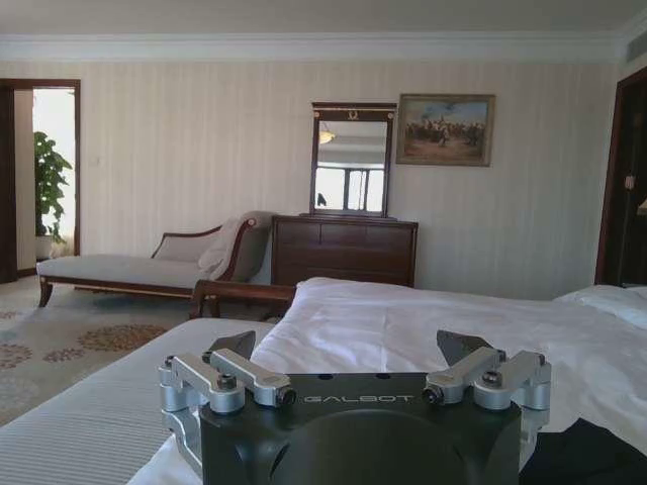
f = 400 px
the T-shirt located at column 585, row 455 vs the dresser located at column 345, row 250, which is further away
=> dresser
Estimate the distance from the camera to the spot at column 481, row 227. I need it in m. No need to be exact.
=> 3.5
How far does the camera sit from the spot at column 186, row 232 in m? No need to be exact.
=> 3.8
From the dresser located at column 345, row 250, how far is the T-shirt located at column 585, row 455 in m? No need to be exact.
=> 2.8
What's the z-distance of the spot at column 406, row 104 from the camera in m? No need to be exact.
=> 3.5
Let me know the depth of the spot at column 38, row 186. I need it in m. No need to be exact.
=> 4.4
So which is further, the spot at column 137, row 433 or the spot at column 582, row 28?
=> spot at column 582, row 28
